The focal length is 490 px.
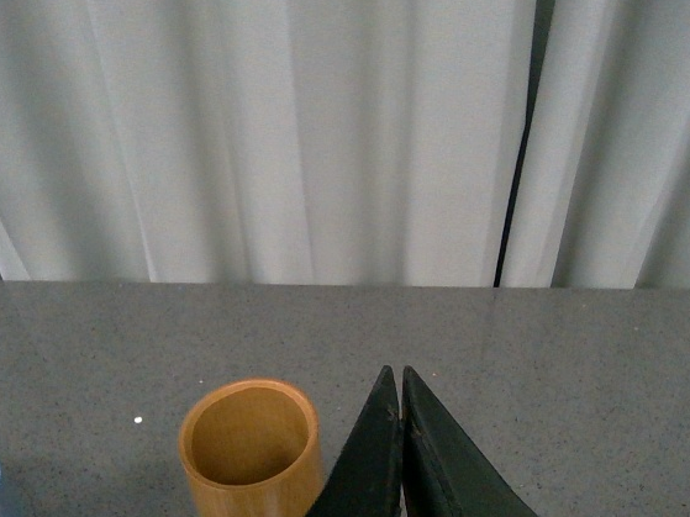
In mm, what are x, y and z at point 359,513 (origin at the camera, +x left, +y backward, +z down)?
(-2, -62, 33)

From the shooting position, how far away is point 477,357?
516 millimetres

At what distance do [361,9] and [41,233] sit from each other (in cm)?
47.2

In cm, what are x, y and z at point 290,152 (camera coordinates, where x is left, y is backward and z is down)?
(5.9, -53.6, -11.5)

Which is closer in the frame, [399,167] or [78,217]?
[399,167]

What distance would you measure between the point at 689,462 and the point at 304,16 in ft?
1.702

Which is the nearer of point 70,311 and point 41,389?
point 41,389

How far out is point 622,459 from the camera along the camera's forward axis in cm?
40.5

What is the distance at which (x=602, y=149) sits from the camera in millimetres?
563

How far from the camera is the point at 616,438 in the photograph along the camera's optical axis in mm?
423

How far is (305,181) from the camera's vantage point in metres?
0.552

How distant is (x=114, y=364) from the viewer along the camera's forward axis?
1.665 ft

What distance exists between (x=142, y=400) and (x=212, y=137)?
30.2 centimetres

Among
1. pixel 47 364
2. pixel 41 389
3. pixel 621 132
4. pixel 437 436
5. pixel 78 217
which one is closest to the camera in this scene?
pixel 437 436

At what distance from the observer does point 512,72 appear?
49.1cm

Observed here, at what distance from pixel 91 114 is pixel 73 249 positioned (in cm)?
18.3

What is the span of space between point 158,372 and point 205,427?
0.231 meters

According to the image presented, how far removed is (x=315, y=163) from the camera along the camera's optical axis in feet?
1.788

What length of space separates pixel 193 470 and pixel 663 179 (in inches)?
22.10

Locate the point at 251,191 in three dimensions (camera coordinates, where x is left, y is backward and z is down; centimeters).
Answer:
(11.1, -58.4, -7.9)

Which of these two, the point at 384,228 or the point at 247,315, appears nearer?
the point at 247,315

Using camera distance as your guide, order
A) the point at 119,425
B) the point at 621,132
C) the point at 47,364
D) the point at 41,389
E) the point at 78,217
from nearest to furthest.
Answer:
1. the point at 119,425
2. the point at 41,389
3. the point at 47,364
4. the point at 621,132
5. the point at 78,217

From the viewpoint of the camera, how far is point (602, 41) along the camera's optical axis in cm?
47.3
